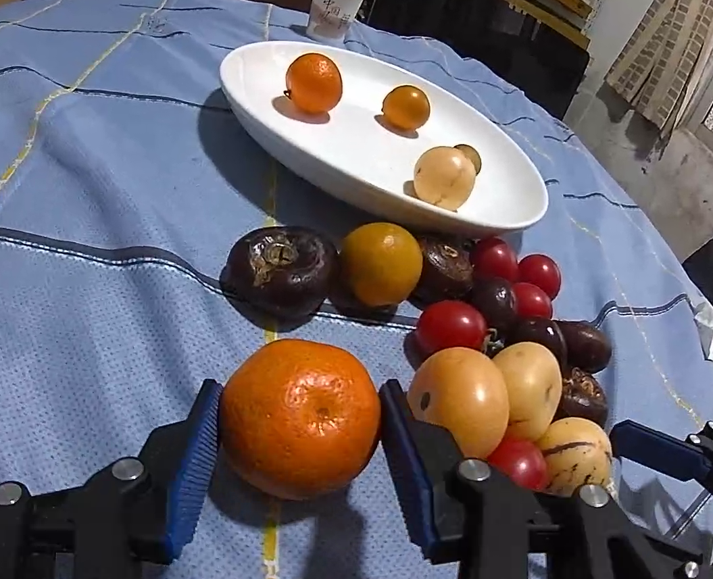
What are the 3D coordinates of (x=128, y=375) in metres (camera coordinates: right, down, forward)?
(-0.076, 0.029, 0.123)

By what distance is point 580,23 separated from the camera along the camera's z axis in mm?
1367

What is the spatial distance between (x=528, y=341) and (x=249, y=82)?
9.67 inches

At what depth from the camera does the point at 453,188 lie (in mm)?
237

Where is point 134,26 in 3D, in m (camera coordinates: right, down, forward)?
(-0.236, -0.298, 0.346)

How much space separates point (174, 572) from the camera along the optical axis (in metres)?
0.089

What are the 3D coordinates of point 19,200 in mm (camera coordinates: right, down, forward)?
(-163, -45, 150)

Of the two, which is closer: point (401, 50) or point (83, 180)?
point (83, 180)

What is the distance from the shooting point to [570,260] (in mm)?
298

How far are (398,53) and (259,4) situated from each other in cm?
23.8

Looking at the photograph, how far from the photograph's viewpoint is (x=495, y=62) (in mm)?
1353

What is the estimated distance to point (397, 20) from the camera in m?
1.172

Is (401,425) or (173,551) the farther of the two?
(401,425)

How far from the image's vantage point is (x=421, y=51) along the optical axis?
2.035 ft

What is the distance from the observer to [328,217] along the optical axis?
22.5cm

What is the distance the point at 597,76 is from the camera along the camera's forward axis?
4.749ft

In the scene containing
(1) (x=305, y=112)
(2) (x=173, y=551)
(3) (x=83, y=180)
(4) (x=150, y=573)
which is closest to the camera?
(2) (x=173, y=551)

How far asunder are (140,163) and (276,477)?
0.589 ft

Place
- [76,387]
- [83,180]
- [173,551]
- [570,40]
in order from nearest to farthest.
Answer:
[173,551] < [76,387] < [83,180] < [570,40]

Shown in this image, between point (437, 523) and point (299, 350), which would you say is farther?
point (299, 350)

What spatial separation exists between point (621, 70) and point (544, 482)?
1.801 m

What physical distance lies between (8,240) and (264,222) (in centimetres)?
12.7

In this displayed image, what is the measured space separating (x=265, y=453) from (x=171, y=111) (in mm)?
242
